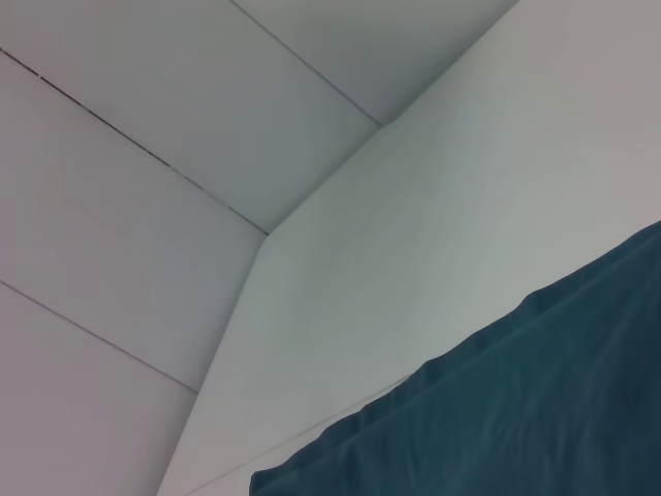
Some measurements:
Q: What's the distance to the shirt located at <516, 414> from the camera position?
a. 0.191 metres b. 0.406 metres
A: b.
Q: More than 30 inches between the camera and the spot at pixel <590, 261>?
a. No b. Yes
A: a.
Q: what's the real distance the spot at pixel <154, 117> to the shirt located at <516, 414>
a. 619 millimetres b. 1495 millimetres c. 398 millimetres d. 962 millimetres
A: d.
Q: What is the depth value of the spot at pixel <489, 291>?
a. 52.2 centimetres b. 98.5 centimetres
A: a.
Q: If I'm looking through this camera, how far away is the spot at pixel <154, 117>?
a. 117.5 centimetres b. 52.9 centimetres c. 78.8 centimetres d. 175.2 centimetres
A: a.
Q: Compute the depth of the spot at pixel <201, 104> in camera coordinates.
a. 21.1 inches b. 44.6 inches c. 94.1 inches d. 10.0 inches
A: b.
